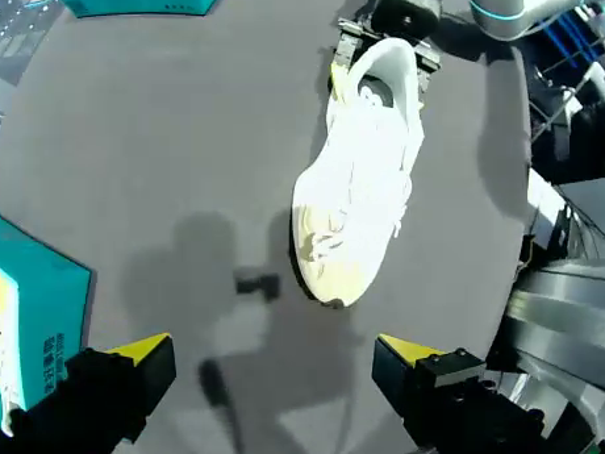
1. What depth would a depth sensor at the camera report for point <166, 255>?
305mm
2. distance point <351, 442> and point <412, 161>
399mm
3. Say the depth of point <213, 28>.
318mm
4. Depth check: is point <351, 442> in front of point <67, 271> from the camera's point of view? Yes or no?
no
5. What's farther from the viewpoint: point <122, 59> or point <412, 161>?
point <122, 59>
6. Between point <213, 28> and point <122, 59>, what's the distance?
146mm
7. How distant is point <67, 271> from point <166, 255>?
137mm
